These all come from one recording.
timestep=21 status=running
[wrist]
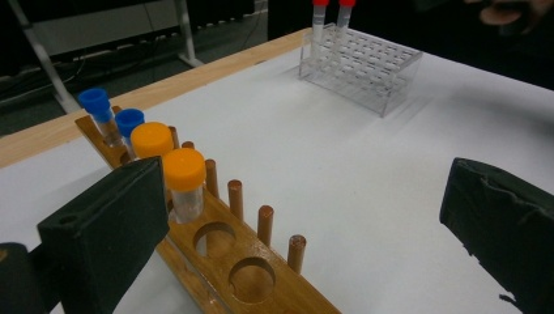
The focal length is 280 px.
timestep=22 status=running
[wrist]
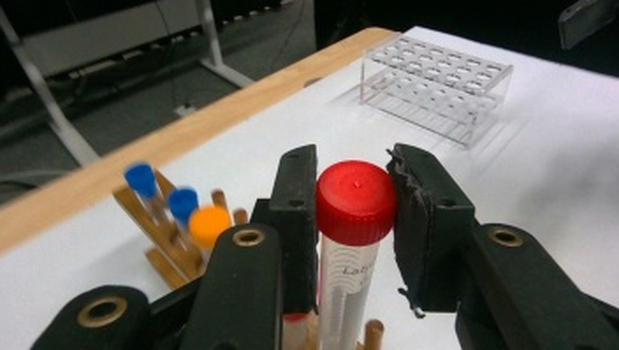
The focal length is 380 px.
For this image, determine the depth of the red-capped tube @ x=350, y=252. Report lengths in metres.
0.099 metres
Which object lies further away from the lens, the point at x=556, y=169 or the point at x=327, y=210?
the point at x=556, y=169
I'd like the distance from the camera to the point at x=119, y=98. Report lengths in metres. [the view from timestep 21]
0.445 metres
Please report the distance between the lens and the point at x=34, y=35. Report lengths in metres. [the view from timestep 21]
1.241 metres
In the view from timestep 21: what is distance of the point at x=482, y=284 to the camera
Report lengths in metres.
0.227 metres
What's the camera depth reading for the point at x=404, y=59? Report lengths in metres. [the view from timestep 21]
0.377 metres
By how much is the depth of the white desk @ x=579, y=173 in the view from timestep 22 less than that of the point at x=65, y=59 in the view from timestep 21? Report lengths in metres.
1.357 metres
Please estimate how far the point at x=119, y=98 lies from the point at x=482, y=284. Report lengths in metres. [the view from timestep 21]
0.507 metres
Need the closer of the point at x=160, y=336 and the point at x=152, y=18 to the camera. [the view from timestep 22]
the point at x=160, y=336
